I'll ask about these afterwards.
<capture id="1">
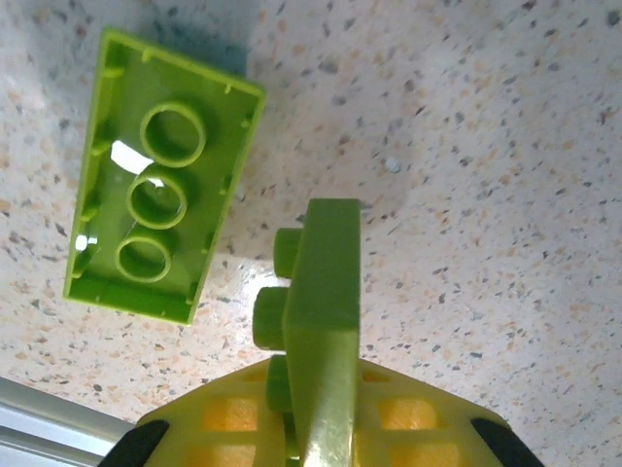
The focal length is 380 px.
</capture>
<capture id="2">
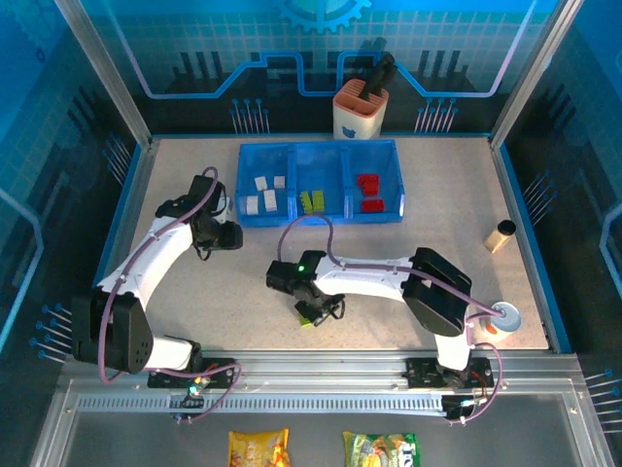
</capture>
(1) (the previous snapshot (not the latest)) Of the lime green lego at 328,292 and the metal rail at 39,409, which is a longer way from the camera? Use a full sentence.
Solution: Of the lime green lego at 328,292 and the metal rail at 39,409, the more distant from the viewpoint is the metal rail.
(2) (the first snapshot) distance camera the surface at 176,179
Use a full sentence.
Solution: The camera is separated from the surface at 176,179 by 85 millimeters.
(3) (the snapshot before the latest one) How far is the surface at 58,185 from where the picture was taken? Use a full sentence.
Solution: Seen from the camera, the surface at 58,185 lies at a depth of 93 millimeters.
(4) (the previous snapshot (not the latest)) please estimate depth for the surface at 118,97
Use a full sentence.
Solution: The surface at 118,97 lies at roughly 77 millimeters from the camera.
